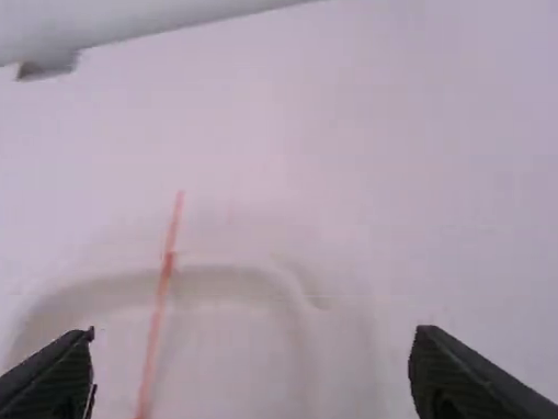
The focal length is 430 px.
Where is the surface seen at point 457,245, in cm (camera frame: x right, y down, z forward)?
(11.7, 2.3, 29.0)

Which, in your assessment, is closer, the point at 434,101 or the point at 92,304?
the point at 92,304

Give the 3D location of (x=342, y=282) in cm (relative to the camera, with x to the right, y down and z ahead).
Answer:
(4.1, 4.8, 28.8)

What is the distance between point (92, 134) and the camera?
0.375 m

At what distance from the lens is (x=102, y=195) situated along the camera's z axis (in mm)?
343

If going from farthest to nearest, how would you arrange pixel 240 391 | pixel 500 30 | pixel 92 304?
1. pixel 500 30
2. pixel 92 304
3. pixel 240 391

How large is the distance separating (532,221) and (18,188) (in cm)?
39.9

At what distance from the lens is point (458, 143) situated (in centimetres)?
32.5

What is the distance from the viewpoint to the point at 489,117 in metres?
0.332

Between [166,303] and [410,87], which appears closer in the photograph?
[166,303]

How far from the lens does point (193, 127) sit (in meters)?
0.364

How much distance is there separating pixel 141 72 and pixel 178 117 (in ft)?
0.248

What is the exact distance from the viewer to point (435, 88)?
0.351m

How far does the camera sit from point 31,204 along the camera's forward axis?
34.8cm

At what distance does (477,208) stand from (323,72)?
0.556 feet

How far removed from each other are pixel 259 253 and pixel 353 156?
104 millimetres

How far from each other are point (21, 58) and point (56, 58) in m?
0.049

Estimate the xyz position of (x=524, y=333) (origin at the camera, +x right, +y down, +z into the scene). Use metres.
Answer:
(0.143, 0.073, 0.261)

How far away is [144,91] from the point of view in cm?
39.2

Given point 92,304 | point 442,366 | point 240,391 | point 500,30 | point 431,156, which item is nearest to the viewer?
point 442,366

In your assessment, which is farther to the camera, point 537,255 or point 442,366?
point 537,255

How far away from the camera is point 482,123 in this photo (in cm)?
33.0

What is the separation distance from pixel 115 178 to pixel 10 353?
15.3 cm
